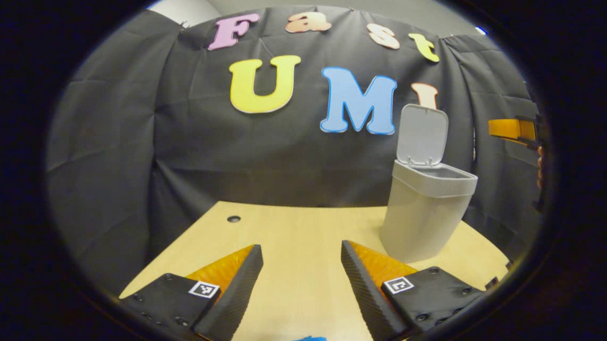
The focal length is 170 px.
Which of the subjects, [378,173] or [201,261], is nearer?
[201,261]

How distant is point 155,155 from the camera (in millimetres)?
647

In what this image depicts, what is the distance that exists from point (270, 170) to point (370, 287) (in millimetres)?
659

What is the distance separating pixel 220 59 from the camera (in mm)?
553

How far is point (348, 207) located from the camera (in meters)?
0.76

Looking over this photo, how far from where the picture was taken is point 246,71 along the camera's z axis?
0.57 metres

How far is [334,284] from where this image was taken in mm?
308

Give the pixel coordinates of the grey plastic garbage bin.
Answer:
(420, 213)

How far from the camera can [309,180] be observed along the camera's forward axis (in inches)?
27.97

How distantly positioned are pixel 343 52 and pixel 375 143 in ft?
1.58

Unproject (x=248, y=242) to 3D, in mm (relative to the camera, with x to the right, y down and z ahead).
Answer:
(-168, 257, 466)

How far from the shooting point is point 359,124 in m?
0.65

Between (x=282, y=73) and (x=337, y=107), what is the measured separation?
0.888ft

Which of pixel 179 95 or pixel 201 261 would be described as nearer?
pixel 201 261

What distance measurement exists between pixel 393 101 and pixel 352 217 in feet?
1.92

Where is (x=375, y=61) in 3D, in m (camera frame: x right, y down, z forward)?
(0.324, -0.541, 0.551)

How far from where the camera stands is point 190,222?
77.2 centimetres
